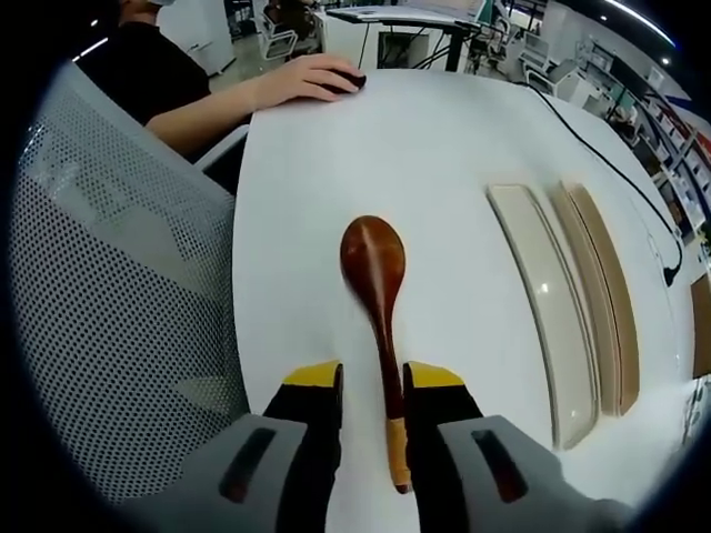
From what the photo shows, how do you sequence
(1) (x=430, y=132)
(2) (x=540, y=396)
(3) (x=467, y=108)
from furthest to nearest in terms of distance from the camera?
(3) (x=467, y=108), (1) (x=430, y=132), (2) (x=540, y=396)

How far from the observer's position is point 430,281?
0.15 meters

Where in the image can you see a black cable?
[581,139]

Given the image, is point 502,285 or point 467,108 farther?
point 467,108

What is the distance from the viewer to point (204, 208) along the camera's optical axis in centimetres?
15.7

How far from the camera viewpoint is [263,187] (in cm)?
18.6

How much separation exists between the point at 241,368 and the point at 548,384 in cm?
20.9

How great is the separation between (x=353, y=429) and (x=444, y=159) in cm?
22.8

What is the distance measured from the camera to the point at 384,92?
0.27 m

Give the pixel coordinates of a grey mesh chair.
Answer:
(112, 279)

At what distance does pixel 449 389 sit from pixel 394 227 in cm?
11.5

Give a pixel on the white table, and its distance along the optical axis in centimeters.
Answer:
(322, 156), 20.2 centimeters

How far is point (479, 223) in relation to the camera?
0.17 metres

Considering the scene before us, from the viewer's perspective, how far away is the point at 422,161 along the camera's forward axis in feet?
0.65

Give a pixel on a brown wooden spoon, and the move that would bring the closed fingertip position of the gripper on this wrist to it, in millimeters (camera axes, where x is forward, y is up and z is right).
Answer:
[372,257], offset (15, 57, -8)

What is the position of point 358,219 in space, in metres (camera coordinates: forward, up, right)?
(0.161, 0.028, -0.006)

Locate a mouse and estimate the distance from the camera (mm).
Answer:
(357, 81), 255 mm

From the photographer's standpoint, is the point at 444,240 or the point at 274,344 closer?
the point at 274,344

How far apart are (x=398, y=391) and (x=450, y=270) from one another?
8.4 cm

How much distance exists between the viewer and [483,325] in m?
0.13

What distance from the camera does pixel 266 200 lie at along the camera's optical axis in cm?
17.9

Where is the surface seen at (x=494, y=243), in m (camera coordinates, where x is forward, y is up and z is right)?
(0.161, 0.012, 0.097)
